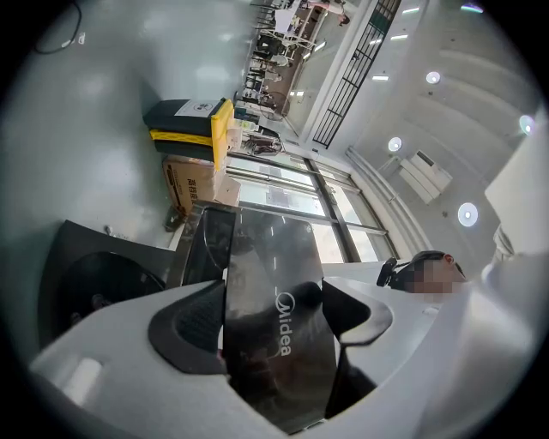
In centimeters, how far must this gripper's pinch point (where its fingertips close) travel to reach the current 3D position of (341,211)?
317.5

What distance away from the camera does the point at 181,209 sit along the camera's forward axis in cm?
124.6

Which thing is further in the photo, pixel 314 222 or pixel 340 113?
pixel 340 113

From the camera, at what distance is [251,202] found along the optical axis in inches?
79.78

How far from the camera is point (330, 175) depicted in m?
4.024

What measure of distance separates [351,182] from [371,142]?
2.003 metres

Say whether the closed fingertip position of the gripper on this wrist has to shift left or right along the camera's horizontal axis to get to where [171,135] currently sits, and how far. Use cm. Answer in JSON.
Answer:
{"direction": "left", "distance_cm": 68.2}

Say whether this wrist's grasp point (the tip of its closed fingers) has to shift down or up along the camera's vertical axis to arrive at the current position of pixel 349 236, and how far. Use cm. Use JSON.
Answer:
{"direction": "down", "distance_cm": 29.3}

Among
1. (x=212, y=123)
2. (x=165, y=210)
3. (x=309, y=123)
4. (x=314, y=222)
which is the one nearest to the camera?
(x=212, y=123)

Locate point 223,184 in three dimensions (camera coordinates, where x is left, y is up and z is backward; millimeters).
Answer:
(556, 358, -1358)

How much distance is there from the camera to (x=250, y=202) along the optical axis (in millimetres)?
2001

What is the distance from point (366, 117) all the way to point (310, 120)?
2498 millimetres

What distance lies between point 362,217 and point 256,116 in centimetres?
443.2

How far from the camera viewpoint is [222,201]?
4.047ft

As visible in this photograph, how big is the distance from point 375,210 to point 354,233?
1.755 meters

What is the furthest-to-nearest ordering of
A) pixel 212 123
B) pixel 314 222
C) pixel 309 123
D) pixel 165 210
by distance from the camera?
pixel 309 123
pixel 314 222
pixel 165 210
pixel 212 123

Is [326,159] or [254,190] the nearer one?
[254,190]

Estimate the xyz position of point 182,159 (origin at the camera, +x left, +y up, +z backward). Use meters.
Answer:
(0.745, 0.467, -0.877)

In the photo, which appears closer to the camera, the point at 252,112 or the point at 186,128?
the point at 186,128

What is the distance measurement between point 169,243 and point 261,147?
102.45 inches

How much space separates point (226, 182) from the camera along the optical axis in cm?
140.9

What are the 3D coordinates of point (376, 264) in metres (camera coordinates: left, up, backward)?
(-1.537, -0.716, -1.584)

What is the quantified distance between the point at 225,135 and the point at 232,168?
5.978 feet

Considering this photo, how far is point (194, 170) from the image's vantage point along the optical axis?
0.933 m

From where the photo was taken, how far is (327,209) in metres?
2.551

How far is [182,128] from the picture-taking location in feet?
1.939

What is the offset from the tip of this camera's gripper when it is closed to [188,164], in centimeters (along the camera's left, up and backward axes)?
(69.4, 47.9, -77.9)
